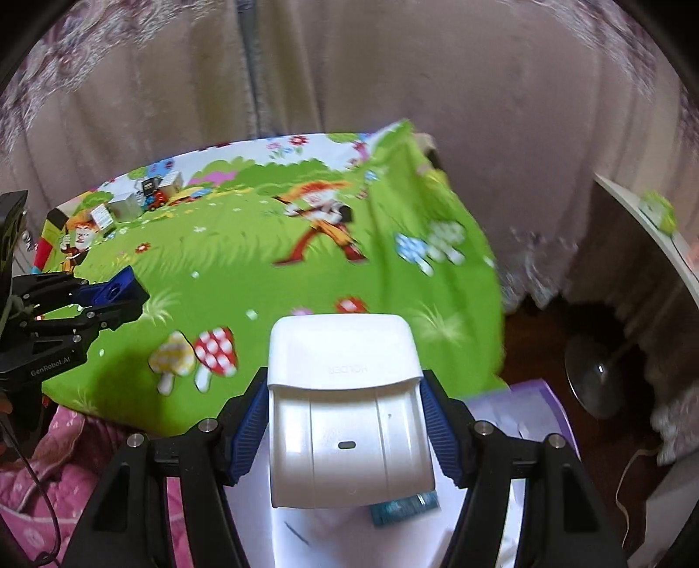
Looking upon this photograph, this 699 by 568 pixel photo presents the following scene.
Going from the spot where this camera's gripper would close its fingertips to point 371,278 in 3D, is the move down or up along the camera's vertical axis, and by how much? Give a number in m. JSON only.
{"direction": "up", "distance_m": 0.063}

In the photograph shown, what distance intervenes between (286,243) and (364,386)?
11.80 inches

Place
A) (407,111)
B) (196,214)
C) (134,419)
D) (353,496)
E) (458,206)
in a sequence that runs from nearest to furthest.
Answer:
(353,496), (134,419), (458,206), (196,214), (407,111)

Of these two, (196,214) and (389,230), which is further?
(196,214)

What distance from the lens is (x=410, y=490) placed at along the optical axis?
80mm

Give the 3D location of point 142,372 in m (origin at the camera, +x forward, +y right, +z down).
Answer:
(0.229, -0.224, 0.078)

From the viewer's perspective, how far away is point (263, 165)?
55.8 centimetres

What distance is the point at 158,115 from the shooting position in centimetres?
44.2

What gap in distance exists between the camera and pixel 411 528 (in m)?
0.210

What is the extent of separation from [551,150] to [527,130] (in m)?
0.092

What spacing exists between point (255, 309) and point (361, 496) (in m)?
0.239

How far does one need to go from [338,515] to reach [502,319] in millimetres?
264

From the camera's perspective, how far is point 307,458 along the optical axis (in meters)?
0.085

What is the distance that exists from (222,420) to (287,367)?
0.032 meters

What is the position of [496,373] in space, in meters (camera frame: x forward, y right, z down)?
(0.230, 0.150, 0.071)

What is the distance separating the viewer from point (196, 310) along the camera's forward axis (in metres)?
0.286

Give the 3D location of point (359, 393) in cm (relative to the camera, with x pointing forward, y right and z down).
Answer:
(10.0, 0.6, 3.5)

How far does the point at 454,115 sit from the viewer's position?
0.481 metres

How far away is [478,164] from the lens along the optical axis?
54.2cm

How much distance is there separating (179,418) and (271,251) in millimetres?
239

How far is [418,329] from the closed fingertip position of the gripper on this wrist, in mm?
144

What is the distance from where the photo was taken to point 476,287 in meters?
0.265

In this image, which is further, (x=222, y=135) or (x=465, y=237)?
(x=222, y=135)

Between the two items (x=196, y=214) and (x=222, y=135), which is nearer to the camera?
(x=196, y=214)

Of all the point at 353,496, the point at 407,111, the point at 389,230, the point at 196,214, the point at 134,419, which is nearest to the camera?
the point at 353,496

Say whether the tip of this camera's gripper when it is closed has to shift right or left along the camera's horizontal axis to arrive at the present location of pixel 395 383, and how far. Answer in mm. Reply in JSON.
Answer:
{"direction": "right", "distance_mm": 19}

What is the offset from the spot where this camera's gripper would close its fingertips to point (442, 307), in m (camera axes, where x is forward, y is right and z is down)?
(0.146, 0.103, -0.030)
